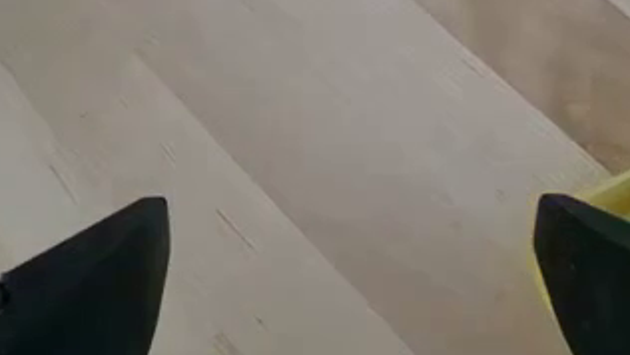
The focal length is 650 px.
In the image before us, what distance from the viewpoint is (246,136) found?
25.3 cm

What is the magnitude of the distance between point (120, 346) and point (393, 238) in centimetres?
16.0

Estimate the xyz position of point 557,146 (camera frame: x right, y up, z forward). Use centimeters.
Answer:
(8.6, 1.1, 23.1)

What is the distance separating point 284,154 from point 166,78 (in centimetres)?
5.9

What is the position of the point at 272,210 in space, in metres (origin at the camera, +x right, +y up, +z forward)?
(-0.016, -0.012, 0.247)

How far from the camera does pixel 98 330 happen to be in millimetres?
80

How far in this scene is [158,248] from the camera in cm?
10.1

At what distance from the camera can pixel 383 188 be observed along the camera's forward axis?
0.24 meters

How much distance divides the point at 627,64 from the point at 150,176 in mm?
183

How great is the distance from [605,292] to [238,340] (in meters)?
0.17

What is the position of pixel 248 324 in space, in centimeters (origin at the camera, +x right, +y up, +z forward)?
(-2.5, -5.3, 24.4)

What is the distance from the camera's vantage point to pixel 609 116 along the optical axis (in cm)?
22.9

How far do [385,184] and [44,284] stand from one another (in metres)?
0.18

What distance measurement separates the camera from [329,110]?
0.813 ft

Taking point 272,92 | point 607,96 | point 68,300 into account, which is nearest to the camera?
point 68,300

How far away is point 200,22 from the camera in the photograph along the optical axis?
262 millimetres

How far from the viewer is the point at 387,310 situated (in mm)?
236

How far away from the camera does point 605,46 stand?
0.23 metres

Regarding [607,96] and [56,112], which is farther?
[56,112]

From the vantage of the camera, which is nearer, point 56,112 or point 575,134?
point 575,134

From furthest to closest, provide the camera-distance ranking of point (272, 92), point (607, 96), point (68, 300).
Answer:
point (272, 92), point (607, 96), point (68, 300)

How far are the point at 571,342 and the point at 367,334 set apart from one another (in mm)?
141

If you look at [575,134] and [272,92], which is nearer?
[575,134]
